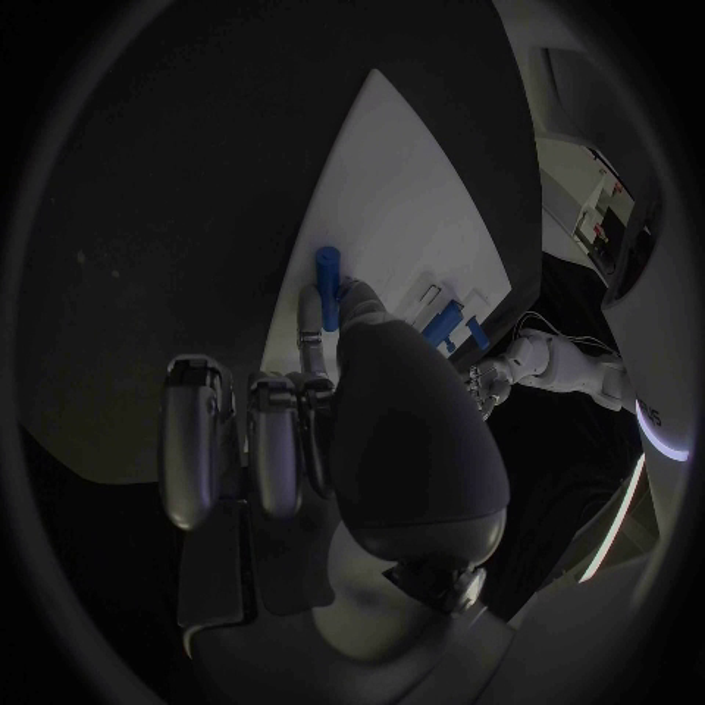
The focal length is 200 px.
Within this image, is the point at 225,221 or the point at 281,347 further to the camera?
the point at 281,347

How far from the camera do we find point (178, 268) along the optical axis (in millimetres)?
80

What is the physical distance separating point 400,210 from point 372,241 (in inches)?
0.94

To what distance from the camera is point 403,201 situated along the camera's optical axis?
10.5cm

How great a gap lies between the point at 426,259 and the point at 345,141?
10.4 centimetres

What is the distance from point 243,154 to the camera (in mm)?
62

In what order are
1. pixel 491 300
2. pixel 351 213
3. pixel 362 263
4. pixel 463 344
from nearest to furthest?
pixel 351 213
pixel 362 263
pixel 491 300
pixel 463 344

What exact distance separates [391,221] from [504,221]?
0.501ft

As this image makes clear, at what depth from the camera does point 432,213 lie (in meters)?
0.119

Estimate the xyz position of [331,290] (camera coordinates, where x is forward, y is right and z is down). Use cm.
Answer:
(12.2, -1.0, -3.1)

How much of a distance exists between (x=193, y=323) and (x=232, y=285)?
38 mm

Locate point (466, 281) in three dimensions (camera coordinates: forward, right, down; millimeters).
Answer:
(204, 140, -67)

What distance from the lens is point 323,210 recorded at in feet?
0.305

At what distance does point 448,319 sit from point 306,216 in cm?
15.7

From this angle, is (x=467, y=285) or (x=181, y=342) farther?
(x=467, y=285)

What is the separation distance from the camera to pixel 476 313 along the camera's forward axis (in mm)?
271

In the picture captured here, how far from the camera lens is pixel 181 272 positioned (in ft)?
0.271

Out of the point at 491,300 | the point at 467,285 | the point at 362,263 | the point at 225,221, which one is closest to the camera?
the point at 225,221

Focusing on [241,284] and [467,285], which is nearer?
[241,284]

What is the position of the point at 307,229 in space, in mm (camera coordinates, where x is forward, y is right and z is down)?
(97, -21, -52)

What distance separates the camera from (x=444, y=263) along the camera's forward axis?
16.4cm

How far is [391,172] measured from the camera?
9.0cm

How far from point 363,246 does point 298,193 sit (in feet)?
0.160
